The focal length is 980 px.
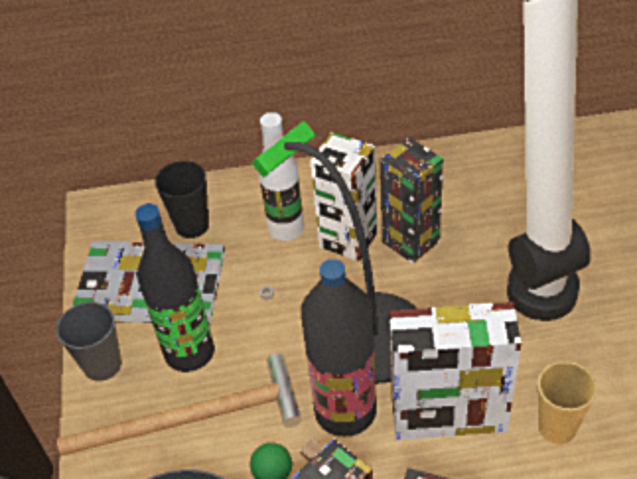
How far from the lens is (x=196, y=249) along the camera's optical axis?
156.4 centimetres

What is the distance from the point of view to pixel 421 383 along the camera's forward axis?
1.23m

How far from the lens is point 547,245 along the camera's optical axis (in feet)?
4.46

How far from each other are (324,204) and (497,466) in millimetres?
466

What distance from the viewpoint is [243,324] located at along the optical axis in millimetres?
1482

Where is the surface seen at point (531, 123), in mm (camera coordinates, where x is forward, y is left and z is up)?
(1252, -273, 149)

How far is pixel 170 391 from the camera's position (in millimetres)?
1412

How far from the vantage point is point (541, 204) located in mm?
1319

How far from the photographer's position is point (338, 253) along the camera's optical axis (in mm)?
1558

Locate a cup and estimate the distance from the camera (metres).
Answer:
[89,330], 1.434 metres

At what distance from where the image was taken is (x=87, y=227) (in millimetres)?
1637

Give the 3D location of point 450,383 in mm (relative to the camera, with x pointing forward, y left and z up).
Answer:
(1229, -167, -182)
